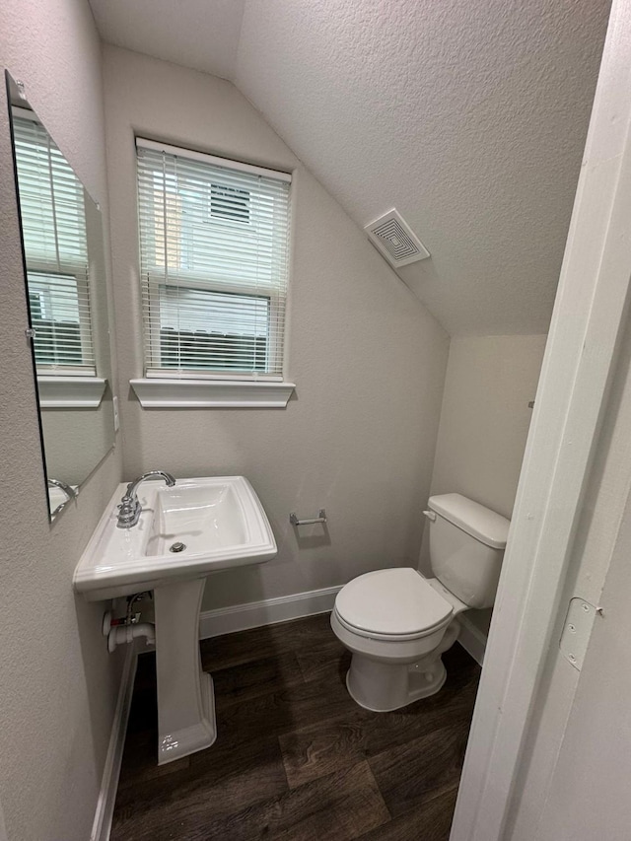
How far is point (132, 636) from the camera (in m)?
1.074
